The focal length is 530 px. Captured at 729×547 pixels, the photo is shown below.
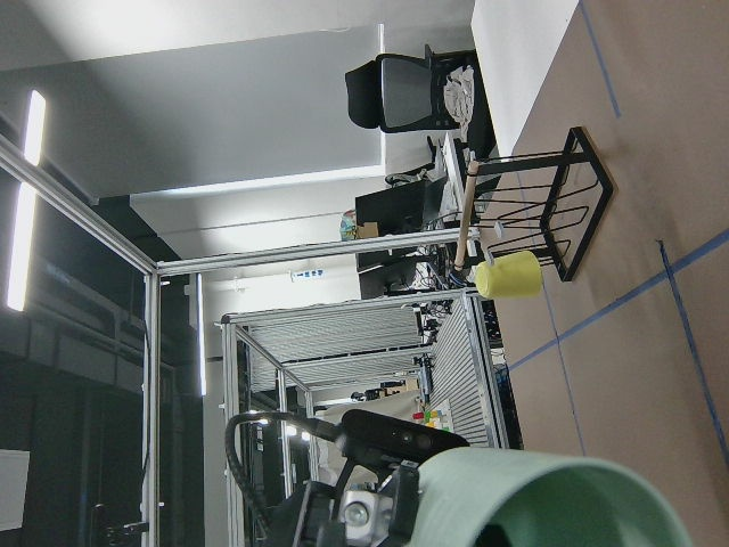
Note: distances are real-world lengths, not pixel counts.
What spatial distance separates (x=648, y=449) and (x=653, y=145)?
39.3 centimetres

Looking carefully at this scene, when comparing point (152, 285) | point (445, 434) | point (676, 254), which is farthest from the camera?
point (152, 285)

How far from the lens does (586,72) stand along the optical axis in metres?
0.732

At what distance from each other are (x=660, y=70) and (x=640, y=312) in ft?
0.957

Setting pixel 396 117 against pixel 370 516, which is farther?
pixel 396 117

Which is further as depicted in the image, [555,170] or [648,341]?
[555,170]

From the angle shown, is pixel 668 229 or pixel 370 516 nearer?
pixel 370 516

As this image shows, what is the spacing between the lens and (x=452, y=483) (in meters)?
0.227

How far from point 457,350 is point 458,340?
3.08 inches

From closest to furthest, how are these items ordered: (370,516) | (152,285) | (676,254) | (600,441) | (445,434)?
1. (370,516)
2. (445,434)
3. (676,254)
4. (600,441)
5. (152,285)

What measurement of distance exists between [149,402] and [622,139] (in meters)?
1.200

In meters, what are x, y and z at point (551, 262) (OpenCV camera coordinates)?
(0.322, -0.016, 0.913)

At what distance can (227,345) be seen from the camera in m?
2.055

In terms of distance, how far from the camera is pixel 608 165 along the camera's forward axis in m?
0.703

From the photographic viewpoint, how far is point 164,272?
145.6cm

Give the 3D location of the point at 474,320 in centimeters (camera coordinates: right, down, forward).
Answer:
(40.6, 18.3, 197.3)

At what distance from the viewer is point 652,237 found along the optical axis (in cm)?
62.2

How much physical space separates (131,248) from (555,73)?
1050mm

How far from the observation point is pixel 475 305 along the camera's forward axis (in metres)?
1.990

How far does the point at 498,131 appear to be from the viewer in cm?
151.6

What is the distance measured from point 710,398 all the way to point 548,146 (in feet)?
1.632

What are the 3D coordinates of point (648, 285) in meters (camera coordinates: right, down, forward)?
(0.344, 0.017, 0.641)

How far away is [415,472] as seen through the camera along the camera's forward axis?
23.1 centimetres
